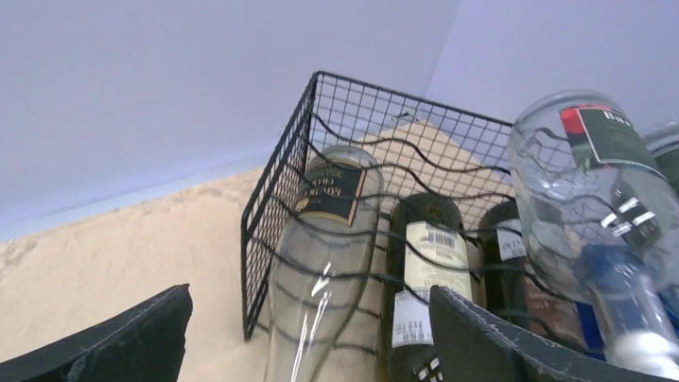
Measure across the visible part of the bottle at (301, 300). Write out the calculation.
Physical span ≈ 6.7 cm
Edge pixels: (269, 291), (352, 314)
Span in pixels = √((352 − 269)² + (314 − 291)²) = 86 px
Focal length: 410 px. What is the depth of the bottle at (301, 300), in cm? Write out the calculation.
Depth = focal length × physical span ÷ span in pixels = 410 × 6.7 ÷ 86 = 31.9 cm
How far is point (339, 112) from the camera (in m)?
0.558
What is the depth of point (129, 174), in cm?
42.3
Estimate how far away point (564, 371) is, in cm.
7.4
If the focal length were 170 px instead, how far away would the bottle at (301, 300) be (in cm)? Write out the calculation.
Depth = focal length × physical span ÷ span in pixels = 170 × 6.7 ÷ 86 = 13.2 cm
